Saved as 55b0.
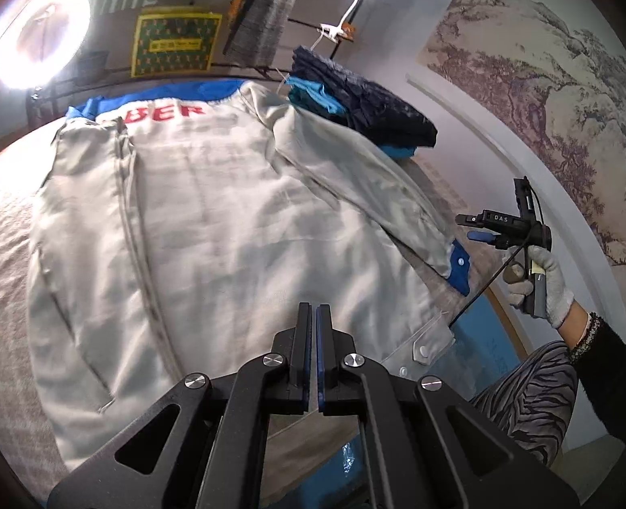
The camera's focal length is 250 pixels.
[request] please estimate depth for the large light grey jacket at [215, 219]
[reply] approx. 10.0 inches
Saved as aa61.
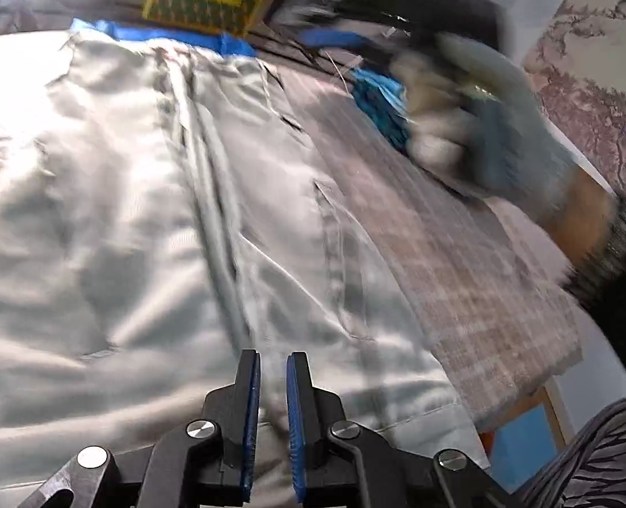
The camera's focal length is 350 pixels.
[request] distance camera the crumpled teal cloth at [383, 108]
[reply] approx. 23.4 inches
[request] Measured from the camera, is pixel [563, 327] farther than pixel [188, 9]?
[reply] no
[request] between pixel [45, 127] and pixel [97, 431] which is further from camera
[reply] pixel [45, 127]
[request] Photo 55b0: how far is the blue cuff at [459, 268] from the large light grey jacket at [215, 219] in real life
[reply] approx. 15.5 inches
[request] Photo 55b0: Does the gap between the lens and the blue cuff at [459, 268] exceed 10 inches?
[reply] yes
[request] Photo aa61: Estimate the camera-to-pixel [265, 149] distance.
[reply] approx. 13.3 inches
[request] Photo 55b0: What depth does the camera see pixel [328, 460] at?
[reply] approx. 6.2 inches
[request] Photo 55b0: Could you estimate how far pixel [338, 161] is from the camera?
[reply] approx. 16.7 inches
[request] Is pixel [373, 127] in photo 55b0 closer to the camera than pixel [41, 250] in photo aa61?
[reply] no
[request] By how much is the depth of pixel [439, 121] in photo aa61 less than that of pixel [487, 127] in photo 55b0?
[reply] 25.5 inches
